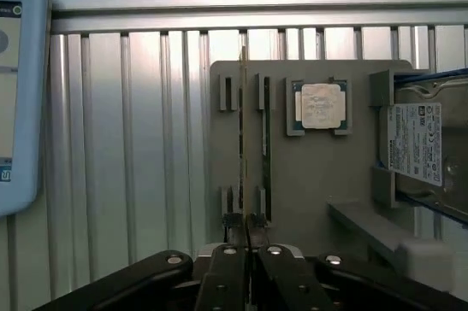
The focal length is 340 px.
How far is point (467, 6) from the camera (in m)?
0.355
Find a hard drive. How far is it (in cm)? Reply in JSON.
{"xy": [456, 103], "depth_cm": 22.9}
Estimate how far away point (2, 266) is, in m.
0.334
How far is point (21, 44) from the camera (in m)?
0.303
